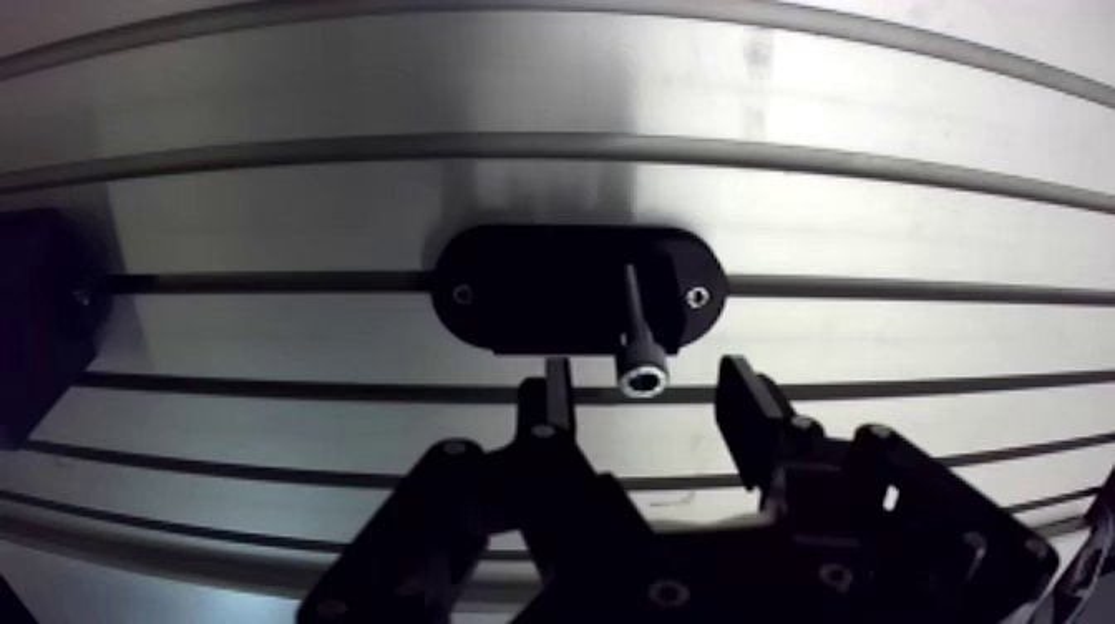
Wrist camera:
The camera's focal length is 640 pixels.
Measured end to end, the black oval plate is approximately 10.3 cm.
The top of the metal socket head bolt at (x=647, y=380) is 5.5 cm above the tabletop.
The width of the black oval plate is 4.5 cm.
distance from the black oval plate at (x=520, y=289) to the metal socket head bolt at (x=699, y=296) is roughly 6.4 cm
